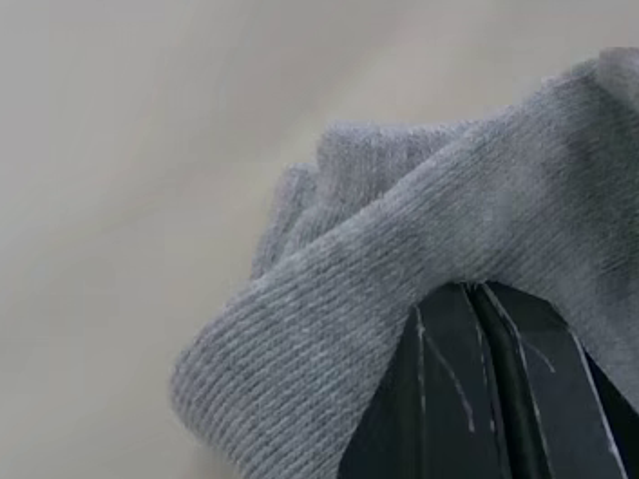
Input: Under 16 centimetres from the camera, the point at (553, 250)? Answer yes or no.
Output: yes
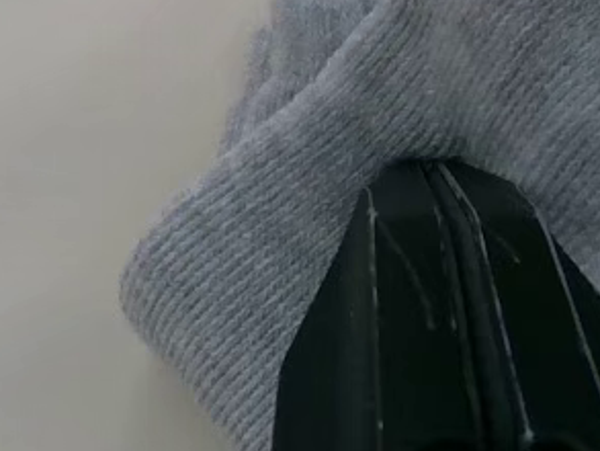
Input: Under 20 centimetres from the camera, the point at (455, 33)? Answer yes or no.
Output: yes
